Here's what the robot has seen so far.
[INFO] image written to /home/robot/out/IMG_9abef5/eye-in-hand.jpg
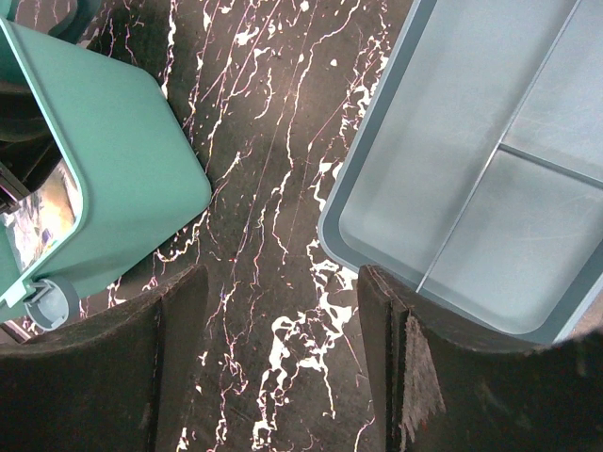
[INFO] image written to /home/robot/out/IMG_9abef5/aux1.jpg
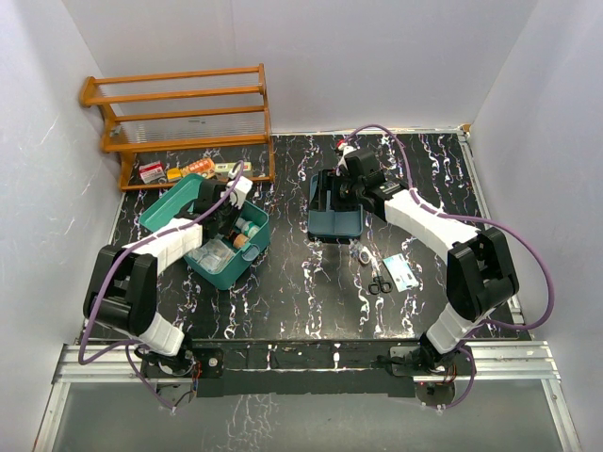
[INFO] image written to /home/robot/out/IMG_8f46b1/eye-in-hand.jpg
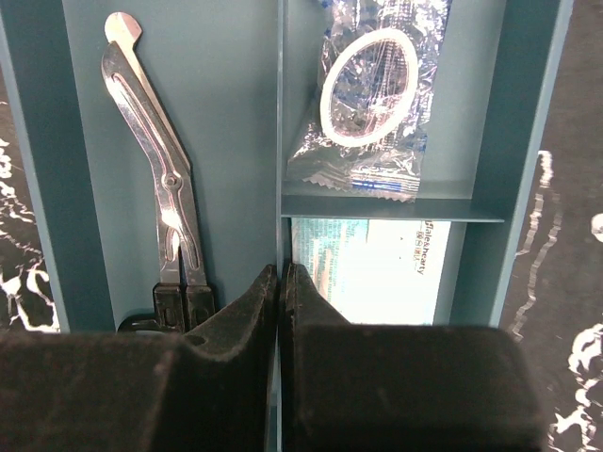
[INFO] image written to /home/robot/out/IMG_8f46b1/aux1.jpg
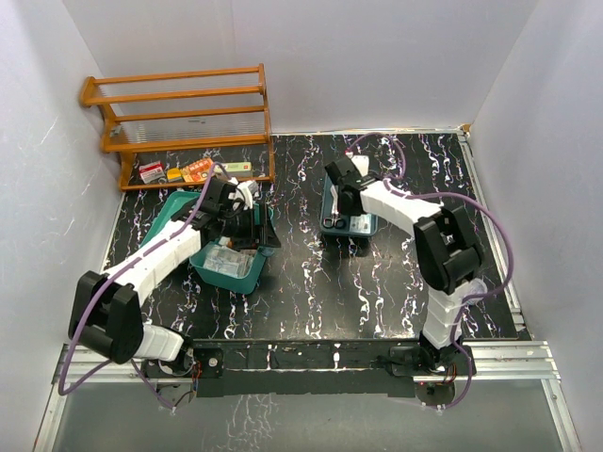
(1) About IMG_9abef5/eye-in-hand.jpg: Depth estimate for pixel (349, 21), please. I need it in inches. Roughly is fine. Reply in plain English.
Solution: That's 10 in.
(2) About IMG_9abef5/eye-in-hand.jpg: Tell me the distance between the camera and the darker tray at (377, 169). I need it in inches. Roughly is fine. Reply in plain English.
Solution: About 10 in.
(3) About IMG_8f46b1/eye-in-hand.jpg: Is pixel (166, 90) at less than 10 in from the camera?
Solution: Yep.
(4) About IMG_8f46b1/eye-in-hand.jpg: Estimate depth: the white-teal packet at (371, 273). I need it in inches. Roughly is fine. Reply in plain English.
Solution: Maybe 6 in.
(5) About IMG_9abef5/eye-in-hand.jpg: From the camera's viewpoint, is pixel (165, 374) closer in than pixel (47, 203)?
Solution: Yep.
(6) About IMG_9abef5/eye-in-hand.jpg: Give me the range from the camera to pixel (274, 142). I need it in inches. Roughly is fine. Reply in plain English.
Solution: The camera is 11 in from pixel (274, 142).
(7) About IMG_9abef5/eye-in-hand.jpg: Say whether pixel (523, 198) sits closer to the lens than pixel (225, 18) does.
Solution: Yep.
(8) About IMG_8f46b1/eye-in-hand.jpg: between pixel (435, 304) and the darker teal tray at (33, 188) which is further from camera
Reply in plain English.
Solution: Pixel (435, 304).
